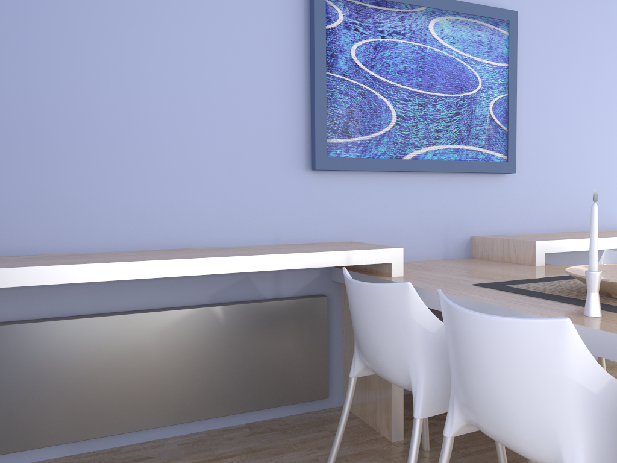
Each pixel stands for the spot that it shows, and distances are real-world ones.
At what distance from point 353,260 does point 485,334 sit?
98 cm

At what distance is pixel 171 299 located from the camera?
2.36m

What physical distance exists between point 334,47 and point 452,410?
175 cm

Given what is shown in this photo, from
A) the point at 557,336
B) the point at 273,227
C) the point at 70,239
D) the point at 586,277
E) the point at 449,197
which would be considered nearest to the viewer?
the point at 557,336

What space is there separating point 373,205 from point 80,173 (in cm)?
139

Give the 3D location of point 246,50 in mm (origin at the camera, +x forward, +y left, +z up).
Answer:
(2444, 285, 828)

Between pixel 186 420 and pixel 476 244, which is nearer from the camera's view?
pixel 186 420

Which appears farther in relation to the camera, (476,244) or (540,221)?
(540,221)

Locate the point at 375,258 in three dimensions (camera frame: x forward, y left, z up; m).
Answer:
(2.23, -0.28, -0.11)

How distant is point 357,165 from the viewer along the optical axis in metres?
2.62

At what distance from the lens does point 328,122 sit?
8.37 feet

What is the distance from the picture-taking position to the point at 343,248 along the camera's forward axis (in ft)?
7.57

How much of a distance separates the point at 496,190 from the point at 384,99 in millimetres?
914

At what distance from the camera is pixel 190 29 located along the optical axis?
7.67 ft

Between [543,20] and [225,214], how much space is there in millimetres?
2244

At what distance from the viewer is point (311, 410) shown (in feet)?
8.72

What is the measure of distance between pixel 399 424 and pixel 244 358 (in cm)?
74

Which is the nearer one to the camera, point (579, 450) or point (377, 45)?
point (579, 450)

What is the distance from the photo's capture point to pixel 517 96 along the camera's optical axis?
3.11 metres

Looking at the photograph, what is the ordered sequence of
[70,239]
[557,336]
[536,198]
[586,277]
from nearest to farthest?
[557,336]
[586,277]
[70,239]
[536,198]

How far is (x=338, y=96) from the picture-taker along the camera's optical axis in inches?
101

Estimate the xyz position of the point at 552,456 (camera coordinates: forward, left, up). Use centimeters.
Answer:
(120, -55, -50)

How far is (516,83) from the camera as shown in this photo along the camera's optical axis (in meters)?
3.00
